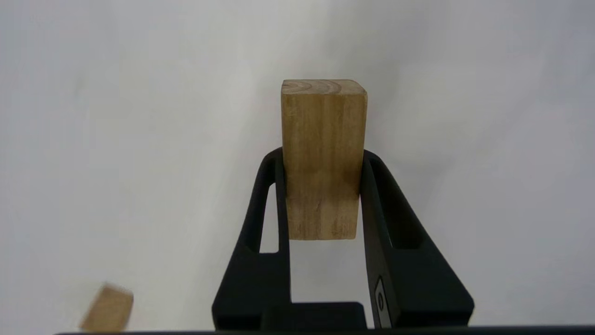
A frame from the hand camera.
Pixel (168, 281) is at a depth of 0.23 meters.
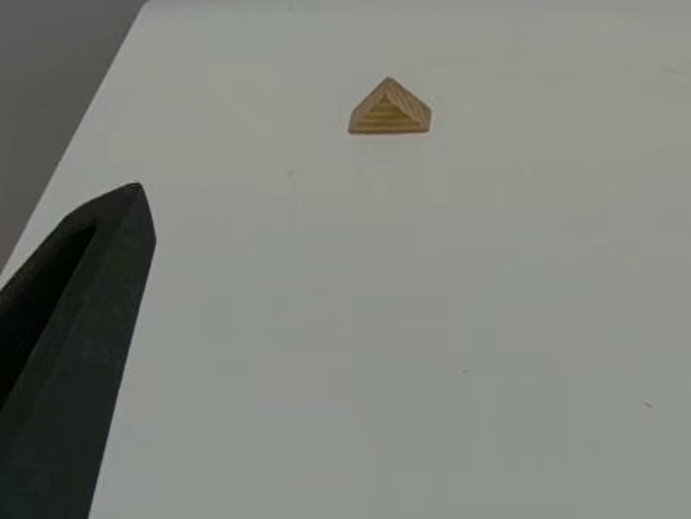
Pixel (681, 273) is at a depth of 0.46 meters.
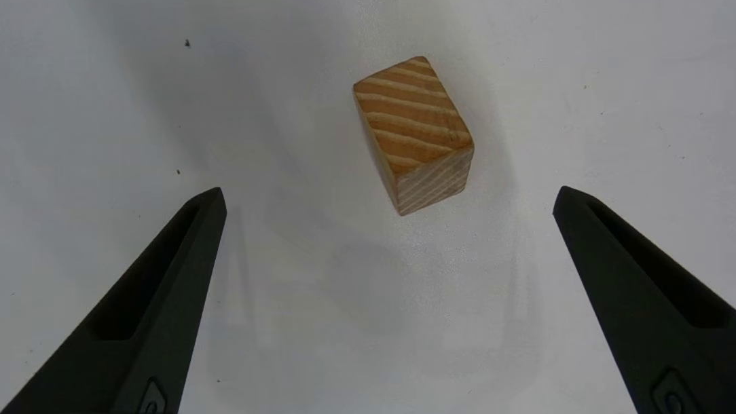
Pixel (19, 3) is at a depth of 0.11 meters.
